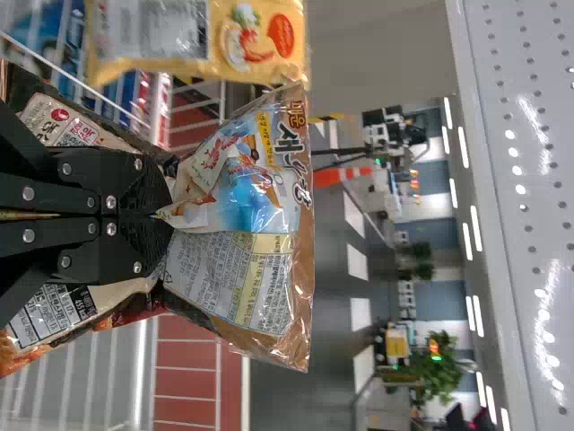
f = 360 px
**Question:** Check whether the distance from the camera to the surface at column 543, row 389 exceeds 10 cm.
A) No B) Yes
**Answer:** B

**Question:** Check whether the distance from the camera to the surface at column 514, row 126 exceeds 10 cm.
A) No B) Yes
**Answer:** B

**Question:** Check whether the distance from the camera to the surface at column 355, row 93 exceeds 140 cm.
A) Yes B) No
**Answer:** A

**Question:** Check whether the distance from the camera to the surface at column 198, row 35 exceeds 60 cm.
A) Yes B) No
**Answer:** B

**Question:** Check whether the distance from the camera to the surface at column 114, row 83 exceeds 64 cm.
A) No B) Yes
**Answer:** A

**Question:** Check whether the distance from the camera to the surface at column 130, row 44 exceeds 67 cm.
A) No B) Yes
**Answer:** A

